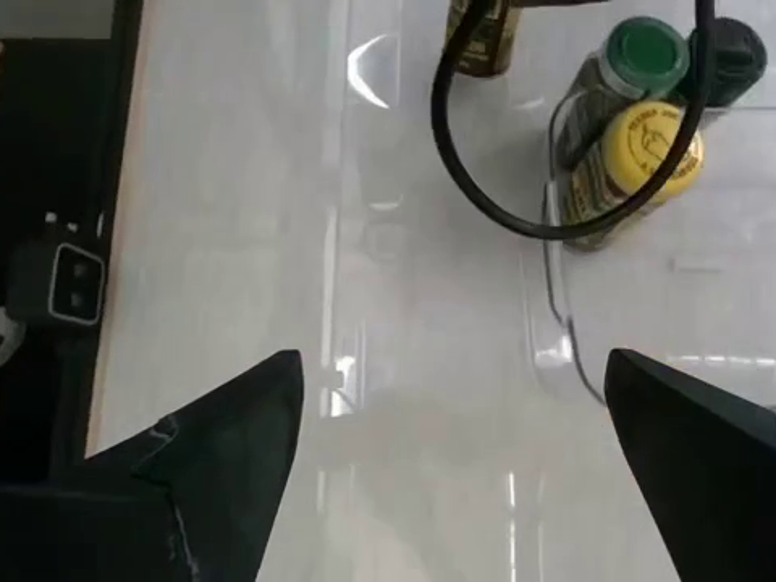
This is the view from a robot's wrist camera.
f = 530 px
(1) The green-lidded jar located at (x=634, y=71) stays where it is. Does the yellow-lidded spice jar located at (x=619, y=164) need to move up or down in the image to get there?
[A] down [B] up
Solution: B
(2) In the camera image, which side of the yellow-lidded spice jar located at (x=619, y=164) is the hand on: right or left?
[A] left [B] right
Solution: A
(3) Which lateral direction should the end effector move to line up with the yellow lid?
[A] right [B] left
Solution: A
(4) Along the image's horizontal axis, which side of the green-lidded jar located at (x=634, y=71) do the jaws fall on?
[A] left [B] right
Solution: A
